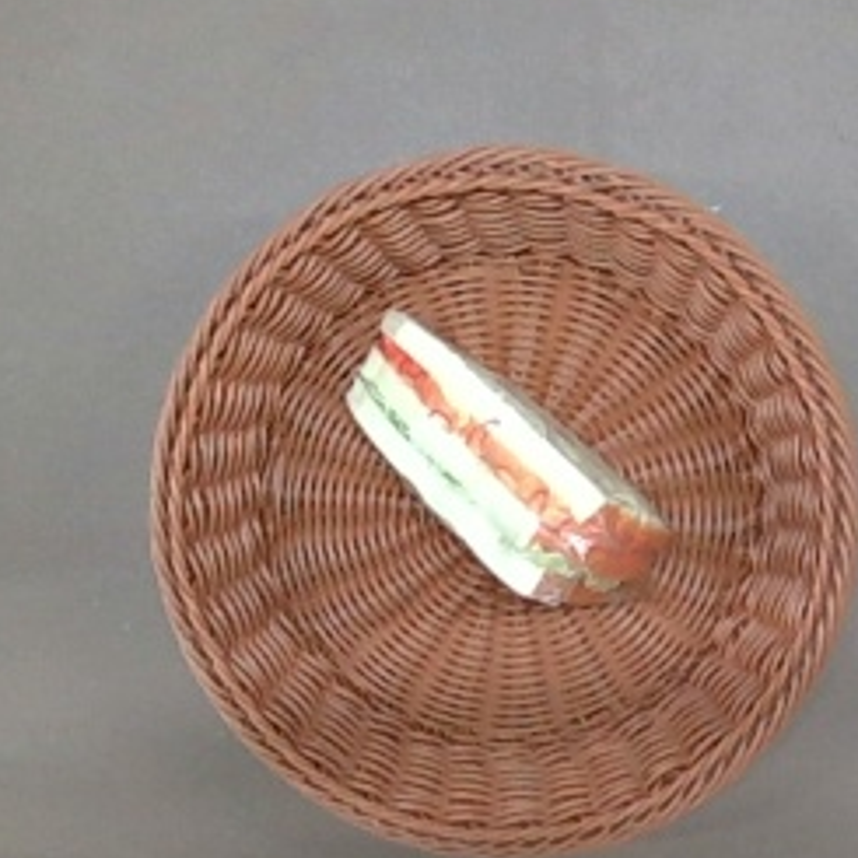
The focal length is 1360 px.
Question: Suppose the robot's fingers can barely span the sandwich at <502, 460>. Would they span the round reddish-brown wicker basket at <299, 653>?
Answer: No.

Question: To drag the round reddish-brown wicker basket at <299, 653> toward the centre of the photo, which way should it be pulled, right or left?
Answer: Right.

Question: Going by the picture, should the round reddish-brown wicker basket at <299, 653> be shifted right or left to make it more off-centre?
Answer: Left.

